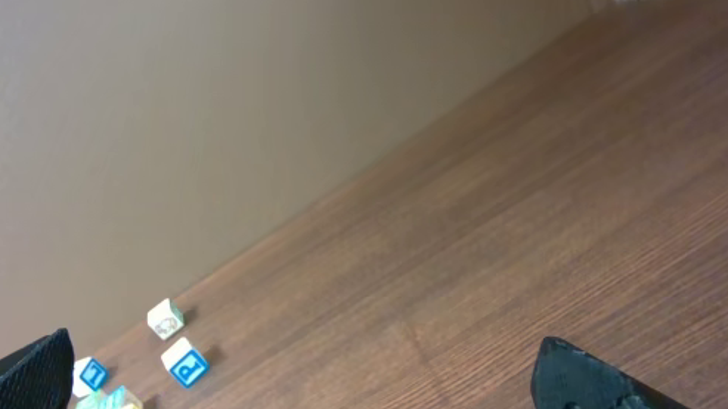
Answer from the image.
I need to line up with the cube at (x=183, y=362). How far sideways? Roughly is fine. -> 114 millimeters left.
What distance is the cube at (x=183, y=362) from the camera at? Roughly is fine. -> 451 millimeters.
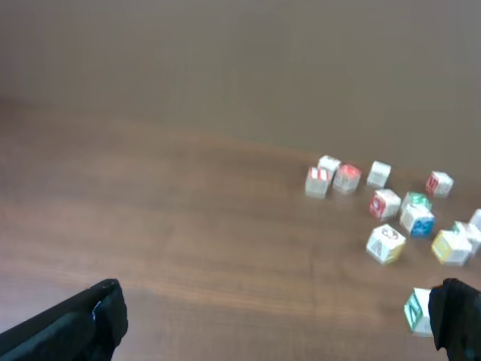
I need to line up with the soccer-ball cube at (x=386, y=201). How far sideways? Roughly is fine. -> 145 millimeters right.
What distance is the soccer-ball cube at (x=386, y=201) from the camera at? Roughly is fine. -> 464 millimeters.
